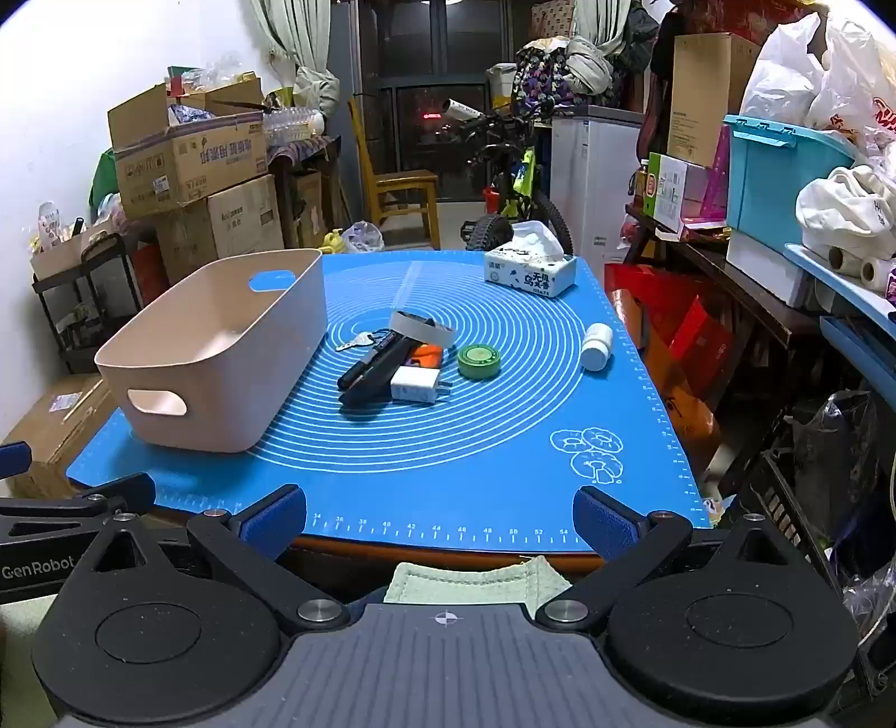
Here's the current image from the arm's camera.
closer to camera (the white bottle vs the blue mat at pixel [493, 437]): The blue mat
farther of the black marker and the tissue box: The tissue box
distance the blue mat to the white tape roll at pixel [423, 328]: 16.0 centimeters
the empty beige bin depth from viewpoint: 31.4 centimeters
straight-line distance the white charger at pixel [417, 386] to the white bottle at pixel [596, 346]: 21.1 centimeters
